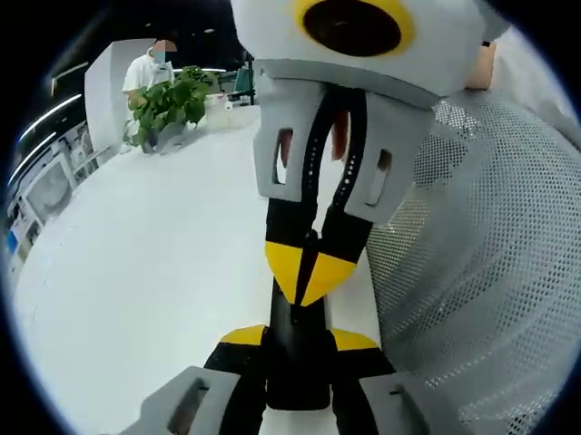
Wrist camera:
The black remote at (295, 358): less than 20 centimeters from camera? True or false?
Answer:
True.
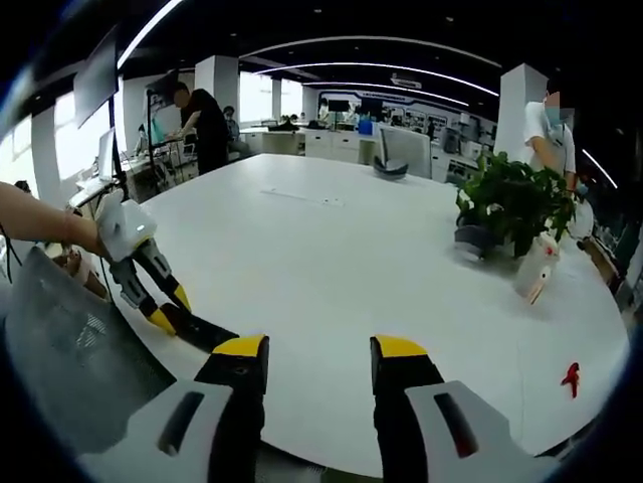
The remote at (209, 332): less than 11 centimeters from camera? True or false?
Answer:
False.
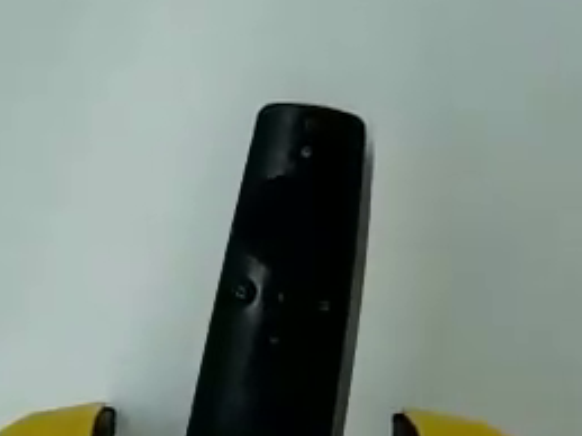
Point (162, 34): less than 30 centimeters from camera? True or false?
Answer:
True.
